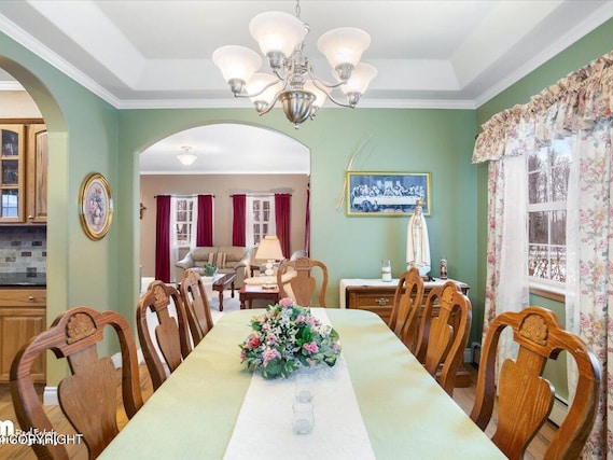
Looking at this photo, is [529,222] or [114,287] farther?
[114,287]

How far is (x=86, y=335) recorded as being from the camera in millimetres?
1100

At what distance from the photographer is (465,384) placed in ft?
9.93

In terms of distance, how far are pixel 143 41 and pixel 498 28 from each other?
266cm

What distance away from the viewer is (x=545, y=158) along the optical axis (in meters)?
2.68

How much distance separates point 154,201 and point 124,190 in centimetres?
553

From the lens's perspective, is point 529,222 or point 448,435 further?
point 529,222

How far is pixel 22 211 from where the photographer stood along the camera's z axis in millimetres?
3085

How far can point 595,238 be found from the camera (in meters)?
1.94

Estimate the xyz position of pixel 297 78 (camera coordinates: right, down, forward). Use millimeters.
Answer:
(-42, -748, 1750)

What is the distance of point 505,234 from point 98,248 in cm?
350

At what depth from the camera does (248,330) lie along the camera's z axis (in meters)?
2.05

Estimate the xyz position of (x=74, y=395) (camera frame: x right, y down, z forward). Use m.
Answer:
(-0.65, 0.47, 1.00)

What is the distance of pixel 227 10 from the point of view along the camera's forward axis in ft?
7.90

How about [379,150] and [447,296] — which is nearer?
[447,296]

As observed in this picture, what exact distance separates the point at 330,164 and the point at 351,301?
1342mm

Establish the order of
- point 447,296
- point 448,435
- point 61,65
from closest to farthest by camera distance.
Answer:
point 448,435
point 447,296
point 61,65

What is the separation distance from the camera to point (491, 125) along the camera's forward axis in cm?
298

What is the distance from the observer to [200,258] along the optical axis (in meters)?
8.14

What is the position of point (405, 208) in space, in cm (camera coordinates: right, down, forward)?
(97, -21, 348)

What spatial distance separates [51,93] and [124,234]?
140 cm

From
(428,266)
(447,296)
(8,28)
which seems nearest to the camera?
(447,296)

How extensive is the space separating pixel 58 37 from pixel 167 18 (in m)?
0.70
